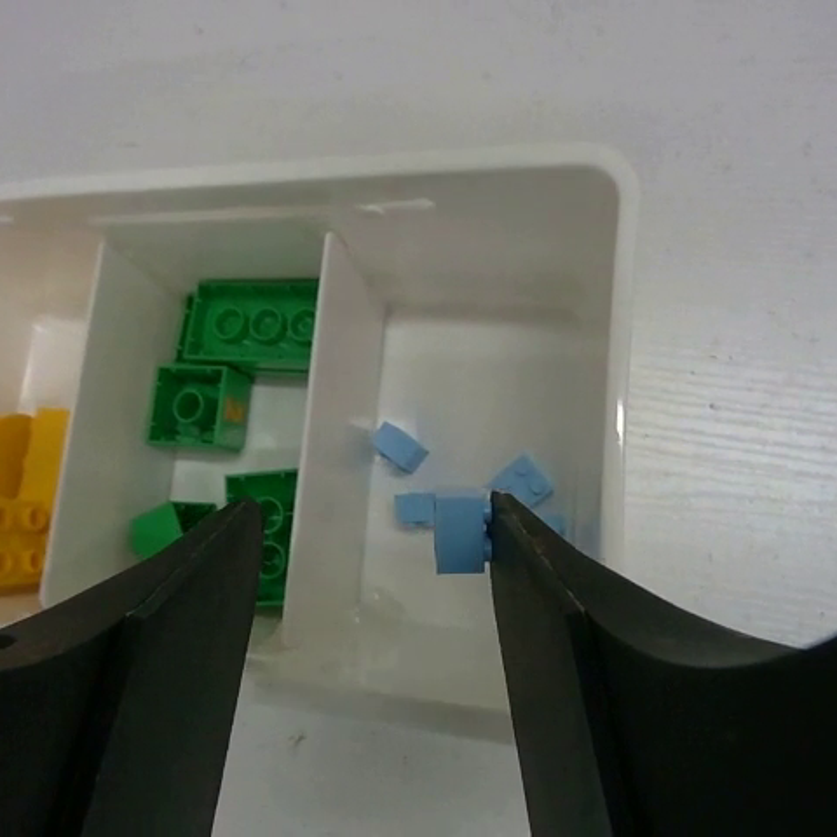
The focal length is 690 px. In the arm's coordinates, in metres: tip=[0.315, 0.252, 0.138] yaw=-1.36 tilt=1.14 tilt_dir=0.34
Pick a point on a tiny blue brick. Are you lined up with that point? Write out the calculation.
Tiny blue brick: pixel (415, 510)
Going straight down, the gripper lands at: (470, 546)
Offset right in the image ≈ -0.015 m
Offset up in the image ≈ 0.011 m
Image right, in the arm's axes = (cos(yaw), sin(yaw)) = (cos(-1.36), sin(-1.36)) = (0.209, -0.978)
Image up, in the arm's axes = (-sin(yaw), cos(yaw)) = (0.978, 0.209)
Move = offset right × image right + offset up × image up = -0.015 × (0.209, -0.978) + 0.011 × (0.978, 0.209) = (0.008, 0.017) m
New position = tip + move = (0.315, 0.252) + (0.008, 0.017) = (0.323, 0.269) m
Length of the move = √(0.008² + 0.017²) = 0.019 m
Lined up (within 0.02 m)? 0.019 < 0.02, so yes
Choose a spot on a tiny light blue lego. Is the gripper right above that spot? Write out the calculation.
Tiny light blue lego: pixel (400, 449)
Going straight down, the gripper lands at: (470, 546)
Offset right in the image ≈ -0.020 m
Offset up in the image ≈ 0.034 m
Image right, in the arm's axes = (cos(yaw), sin(yaw)) = (cos(-1.36), sin(-1.36)) = (0.209, -0.978)
Image up, in the arm's axes = (-sin(yaw), cos(yaw)) = (0.978, 0.209)
Move = offset right × image right + offset up × image up = -0.020 × (0.209, -0.978) + 0.034 × (0.978, 0.209) = (0.029, 0.027) m
New position = tip + move = (0.315, 0.252) + (0.029, 0.027) = (0.344, 0.279) m
Length of the move = √(0.029² + 0.027²) = 0.040 m
Lined up (within 0.02 m)? 0.040 ≥ 0.02, so no
